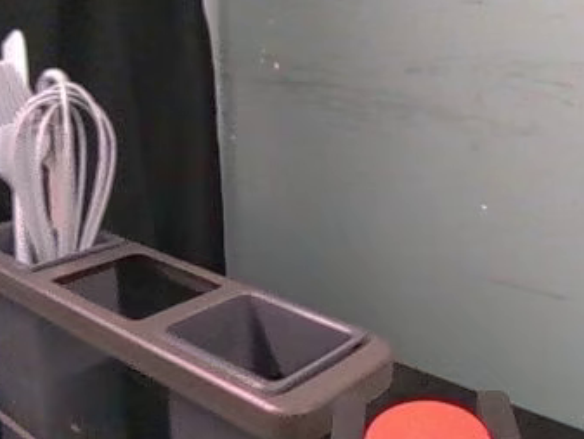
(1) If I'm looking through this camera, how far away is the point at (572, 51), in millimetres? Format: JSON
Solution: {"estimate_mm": 668}
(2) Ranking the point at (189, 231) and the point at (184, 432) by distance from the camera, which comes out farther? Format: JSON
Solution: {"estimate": "point at (189, 231)"}
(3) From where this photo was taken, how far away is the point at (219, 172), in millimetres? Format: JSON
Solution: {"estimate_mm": 1019}
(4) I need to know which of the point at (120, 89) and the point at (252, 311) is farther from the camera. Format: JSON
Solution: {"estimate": "point at (120, 89)"}
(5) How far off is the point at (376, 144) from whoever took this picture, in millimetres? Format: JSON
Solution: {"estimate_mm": 859}
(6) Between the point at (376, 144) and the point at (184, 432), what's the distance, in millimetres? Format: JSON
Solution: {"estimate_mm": 629}
